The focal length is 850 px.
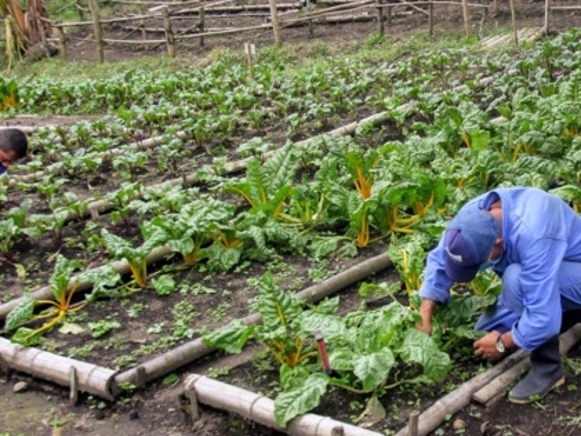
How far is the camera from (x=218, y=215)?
19.8ft

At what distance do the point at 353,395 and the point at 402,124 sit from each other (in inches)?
188

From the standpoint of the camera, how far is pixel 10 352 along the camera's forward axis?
5.09 meters

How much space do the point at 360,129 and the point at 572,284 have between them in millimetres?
4022

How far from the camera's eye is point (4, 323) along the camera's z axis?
5700 millimetres

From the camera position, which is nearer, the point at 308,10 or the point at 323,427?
the point at 323,427

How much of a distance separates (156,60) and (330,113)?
335 inches

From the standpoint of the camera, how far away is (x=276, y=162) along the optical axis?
6.84 m

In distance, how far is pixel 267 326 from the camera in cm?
467

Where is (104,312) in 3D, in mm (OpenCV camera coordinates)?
(-1232, 624, 5679)

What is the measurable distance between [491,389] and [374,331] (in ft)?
2.12

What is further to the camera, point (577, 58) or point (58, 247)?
point (577, 58)

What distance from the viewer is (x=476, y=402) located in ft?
13.7

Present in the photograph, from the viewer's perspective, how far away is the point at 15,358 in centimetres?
507

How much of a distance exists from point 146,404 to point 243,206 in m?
2.84

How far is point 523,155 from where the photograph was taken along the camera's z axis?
6.50m

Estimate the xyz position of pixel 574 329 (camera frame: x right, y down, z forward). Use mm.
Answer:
(1525, 595, 4580)

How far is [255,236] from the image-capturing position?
6.07m

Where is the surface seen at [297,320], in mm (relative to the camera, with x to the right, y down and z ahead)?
(38, 562, 4690)

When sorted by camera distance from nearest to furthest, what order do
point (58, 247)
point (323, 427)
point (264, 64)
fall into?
point (323, 427)
point (58, 247)
point (264, 64)

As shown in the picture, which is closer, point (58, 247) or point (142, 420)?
point (142, 420)

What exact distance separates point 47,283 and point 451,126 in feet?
12.0

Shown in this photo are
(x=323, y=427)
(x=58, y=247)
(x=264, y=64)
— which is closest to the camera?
(x=323, y=427)
